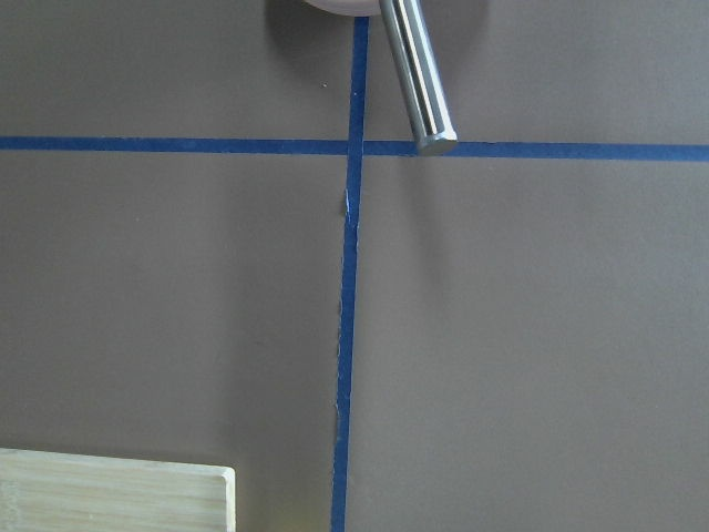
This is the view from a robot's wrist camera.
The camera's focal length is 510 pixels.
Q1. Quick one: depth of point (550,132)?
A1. About 13.6 in from the camera.

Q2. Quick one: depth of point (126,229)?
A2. About 14.9 in from the camera.

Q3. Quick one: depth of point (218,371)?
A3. About 14.6 in from the camera.

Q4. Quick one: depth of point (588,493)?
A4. About 13.4 in from the camera.

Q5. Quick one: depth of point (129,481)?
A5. About 14.6 in from the camera.

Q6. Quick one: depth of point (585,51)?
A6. About 13.5 in from the camera.

